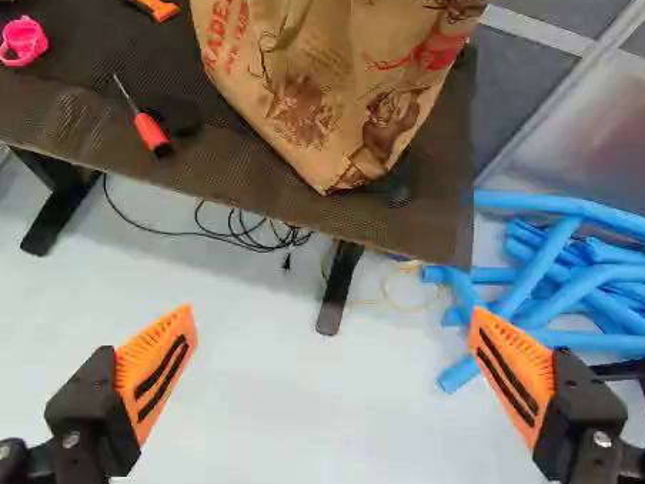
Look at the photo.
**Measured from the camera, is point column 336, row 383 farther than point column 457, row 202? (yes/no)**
yes

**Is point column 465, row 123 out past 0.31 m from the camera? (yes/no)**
yes

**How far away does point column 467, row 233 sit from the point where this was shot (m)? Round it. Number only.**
0.48

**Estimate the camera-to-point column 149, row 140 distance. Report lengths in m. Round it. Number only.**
0.45

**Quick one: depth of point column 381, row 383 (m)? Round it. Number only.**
0.99

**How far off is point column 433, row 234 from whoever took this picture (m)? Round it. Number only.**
0.47

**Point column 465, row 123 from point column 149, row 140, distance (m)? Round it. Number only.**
0.50

